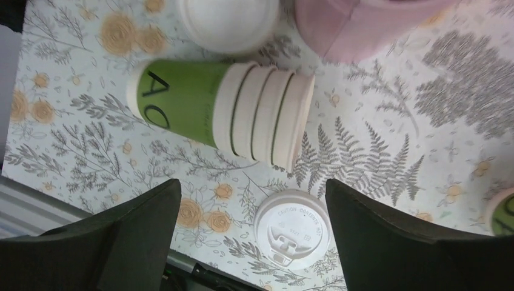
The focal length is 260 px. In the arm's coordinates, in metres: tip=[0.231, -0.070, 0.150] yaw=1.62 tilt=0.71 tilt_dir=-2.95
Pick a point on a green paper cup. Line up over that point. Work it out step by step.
Green paper cup: pixel (182, 93)
Spot straight below the gripper: (264, 159)
Offset right in the picture ≈ -0.066 m
Offset up in the picture ≈ 0.051 m
Picture right, in the arm's axes = (cos(yaw), sin(yaw)) = (cos(1.62), sin(1.62)) = (-0.049, 0.999)
Picture up, in the arm's axes = (-sin(yaw), cos(yaw)) = (-0.999, -0.049)
Move = offset right × picture right + offset up × picture up = -0.066 × (-0.049, 0.999) + 0.051 × (-0.999, -0.049) = (-0.048, -0.068) m
Goal = tip + move = (0.231, -0.070) + (-0.048, -0.068) = (0.183, -0.138) m
Length of the move = √((-0.048)² + (-0.068)²) = 0.083 m
Lined up before moving (within 0.02 m)? 0.083 ≥ 0.02, so no
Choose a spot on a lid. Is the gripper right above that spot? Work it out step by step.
Lid: pixel (229, 25)
Spot straight below the gripper: (264, 159)
Offset right in the picture ≈ -0.033 m
Offset up in the picture ≈ 0.109 m
Picture right, in the arm's axes = (cos(yaw), sin(yaw)) = (cos(1.62), sin(1.62)) = (-0.049, 0.999)
Picture up, in the arm's axes = (-sin(yaw), cos(yaw)) = (-0.999, -0.049)
Move = offset right × picture right + offset up × picture up = -0.033 × (-0.049, 0.999) + 0.109 × (-0.999, -0.049) = (-0.107, -0.038) m
Goal = tip + move = (0.231, -0.070) + (-0.107, -0.038) = (0.124, -0.108) m
Length of the move = √((-0.107)² + (-0.038)²) = 0.114 m
Lined up (within 0.02 m)? 0.114 ≥ 0.02, so no
